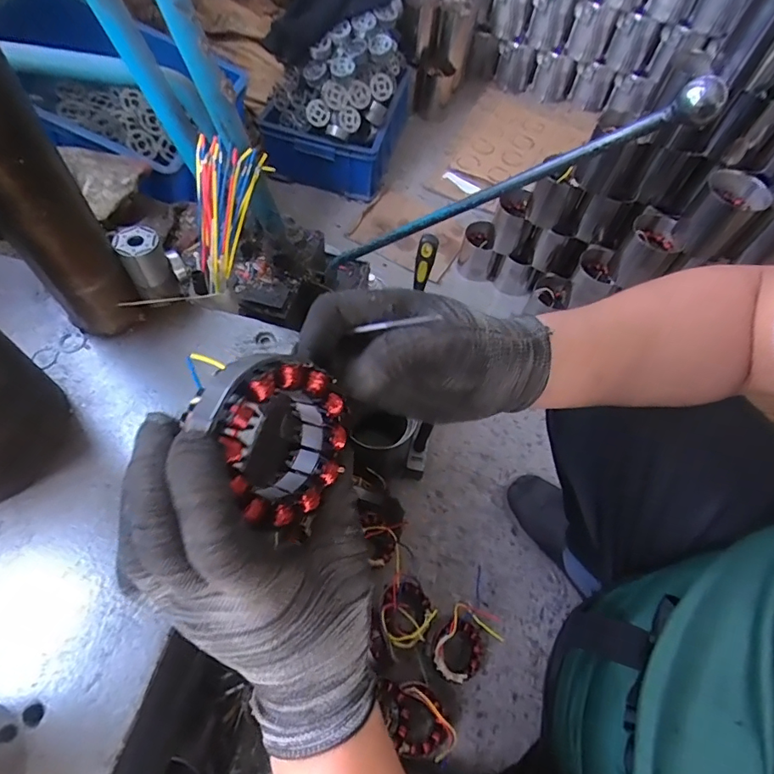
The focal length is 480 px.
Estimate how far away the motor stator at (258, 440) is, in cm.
24.7
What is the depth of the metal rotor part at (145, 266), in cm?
45.7
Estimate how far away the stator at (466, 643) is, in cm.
71.3
